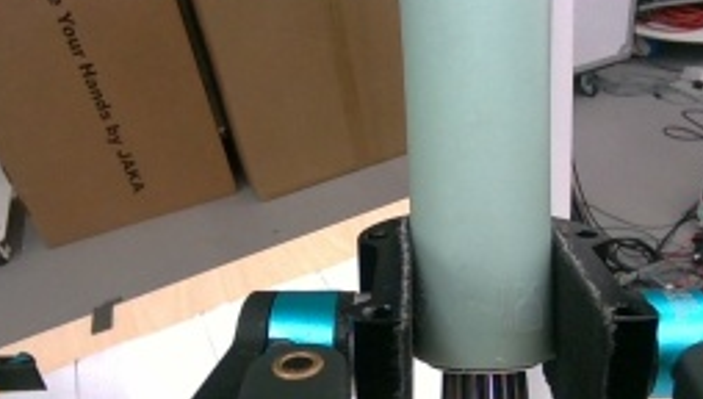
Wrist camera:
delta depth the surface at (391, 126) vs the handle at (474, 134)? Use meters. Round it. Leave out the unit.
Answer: 2.14
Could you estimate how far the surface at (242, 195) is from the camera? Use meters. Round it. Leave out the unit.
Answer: 2.19
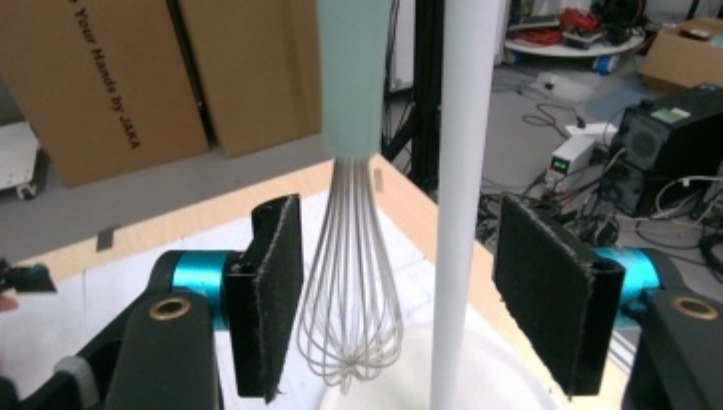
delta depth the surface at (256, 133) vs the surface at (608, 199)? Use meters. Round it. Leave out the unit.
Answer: 0.45
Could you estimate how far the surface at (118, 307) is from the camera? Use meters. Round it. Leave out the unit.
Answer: 0.49
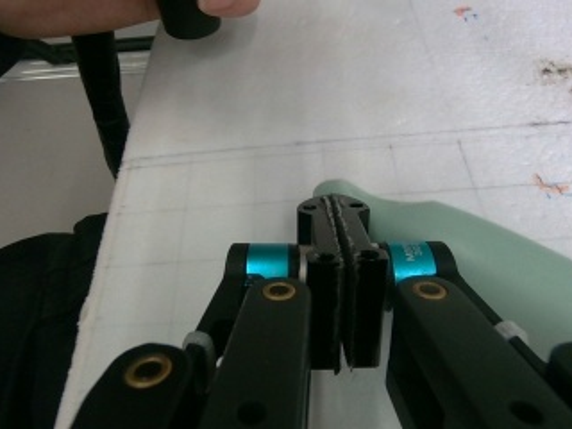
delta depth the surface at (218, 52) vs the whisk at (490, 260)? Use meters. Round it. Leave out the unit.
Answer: 0.08
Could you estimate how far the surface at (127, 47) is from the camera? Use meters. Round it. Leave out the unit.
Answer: 1.22
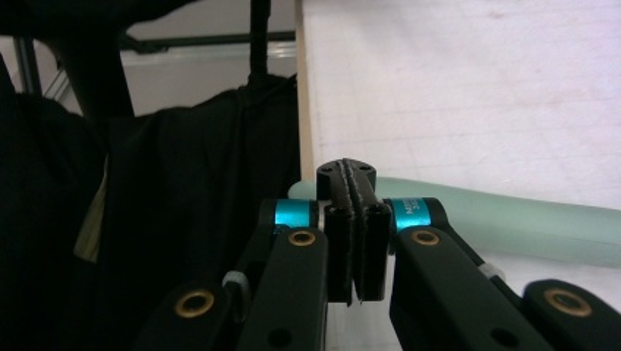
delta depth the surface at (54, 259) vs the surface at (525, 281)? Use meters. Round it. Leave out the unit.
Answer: 0.05
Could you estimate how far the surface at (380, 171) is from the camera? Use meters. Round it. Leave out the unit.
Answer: 0.16
